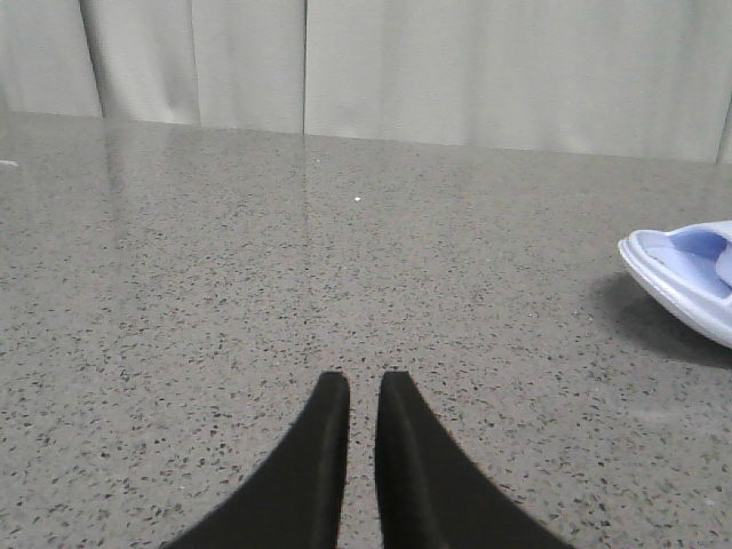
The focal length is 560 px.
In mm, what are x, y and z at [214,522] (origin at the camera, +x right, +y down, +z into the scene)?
(-17, 31, 65)

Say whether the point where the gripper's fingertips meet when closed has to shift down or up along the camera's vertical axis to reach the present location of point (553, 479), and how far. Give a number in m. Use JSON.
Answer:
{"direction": "down", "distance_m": 0.048}

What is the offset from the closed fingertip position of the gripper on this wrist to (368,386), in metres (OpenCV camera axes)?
(0.001, 0.025, 0.127)

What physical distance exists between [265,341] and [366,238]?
0.443 feet

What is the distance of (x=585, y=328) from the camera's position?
29.1 cm

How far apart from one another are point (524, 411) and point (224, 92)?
0.51 meters

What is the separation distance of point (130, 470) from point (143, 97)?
54.2 centimetres

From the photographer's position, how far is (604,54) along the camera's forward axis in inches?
22.27

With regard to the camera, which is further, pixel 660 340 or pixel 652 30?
pixel 652 30

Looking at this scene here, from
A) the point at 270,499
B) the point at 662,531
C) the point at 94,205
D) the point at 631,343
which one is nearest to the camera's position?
the point at 270,499

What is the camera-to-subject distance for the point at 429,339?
0.28 m

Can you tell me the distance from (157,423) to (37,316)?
10.9 cm

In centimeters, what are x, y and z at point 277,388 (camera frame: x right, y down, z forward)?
(-3.8, 5.8, 23.9)

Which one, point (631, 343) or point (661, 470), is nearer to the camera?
point (661, 470)

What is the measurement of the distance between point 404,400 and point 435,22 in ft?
1.76

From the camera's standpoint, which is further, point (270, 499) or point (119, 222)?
point (119, 222)

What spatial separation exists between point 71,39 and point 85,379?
523 millimetres

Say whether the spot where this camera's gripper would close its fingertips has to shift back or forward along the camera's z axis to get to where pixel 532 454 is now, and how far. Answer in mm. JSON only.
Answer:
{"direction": "forward", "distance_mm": 96}

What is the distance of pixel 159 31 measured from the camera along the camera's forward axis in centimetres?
61.0

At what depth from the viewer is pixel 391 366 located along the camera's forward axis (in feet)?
0.84

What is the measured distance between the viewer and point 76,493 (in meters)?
0.19

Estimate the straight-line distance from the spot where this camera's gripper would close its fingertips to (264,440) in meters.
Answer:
0.11

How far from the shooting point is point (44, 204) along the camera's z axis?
0.41 m

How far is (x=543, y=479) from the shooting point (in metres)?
0.20

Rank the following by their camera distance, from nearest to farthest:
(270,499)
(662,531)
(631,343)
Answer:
(270,499) < (662,531) < (631,343)

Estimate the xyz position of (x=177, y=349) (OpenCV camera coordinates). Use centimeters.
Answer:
(-8.7, 4.5, 26.2)

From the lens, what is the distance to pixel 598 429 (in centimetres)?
22.6
